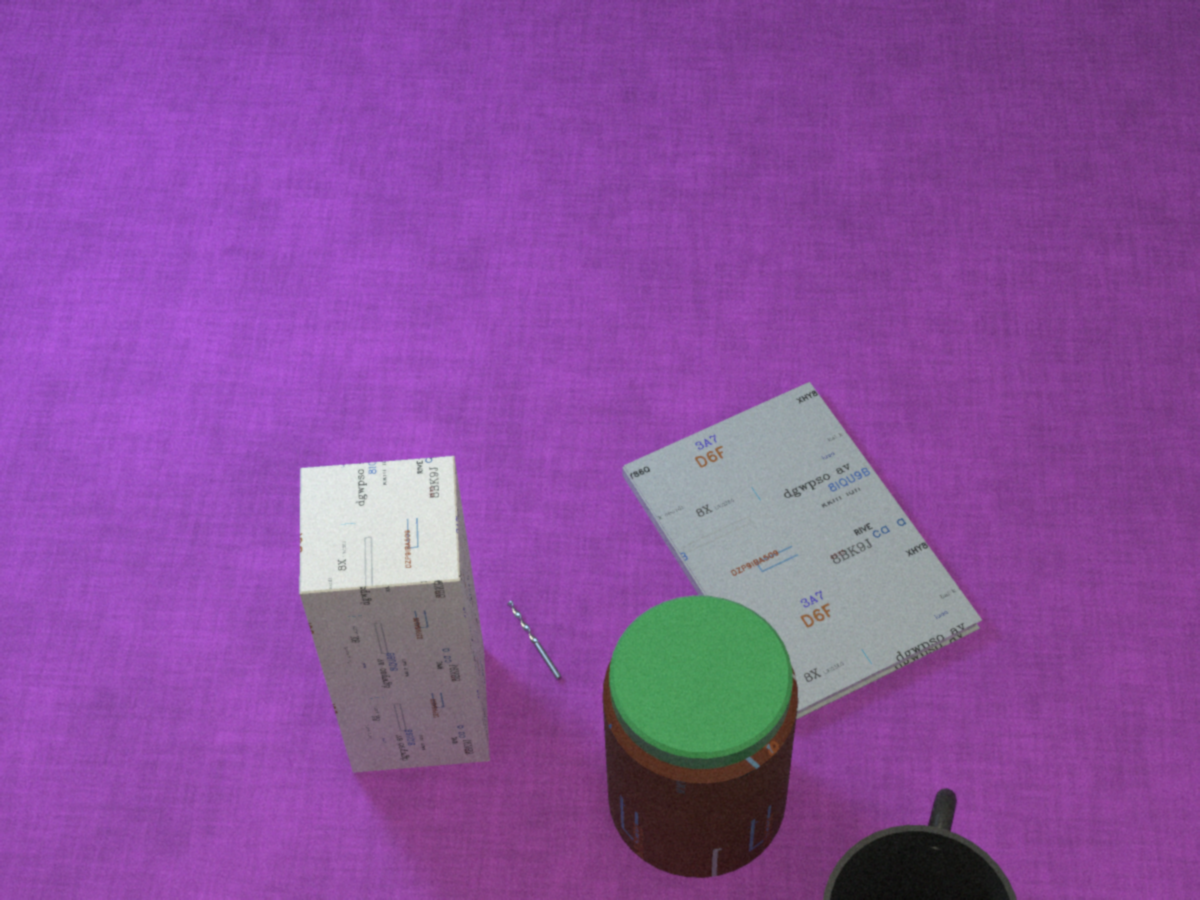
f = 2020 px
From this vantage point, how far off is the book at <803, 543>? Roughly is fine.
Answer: Around 109 cm.
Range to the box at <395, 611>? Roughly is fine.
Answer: 90 cm.
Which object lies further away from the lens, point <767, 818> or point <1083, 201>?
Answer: Point <1083, 201>.
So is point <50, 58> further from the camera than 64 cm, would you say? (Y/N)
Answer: Y
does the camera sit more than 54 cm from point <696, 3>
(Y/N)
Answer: Y
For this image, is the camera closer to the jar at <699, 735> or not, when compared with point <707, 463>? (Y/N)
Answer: Y
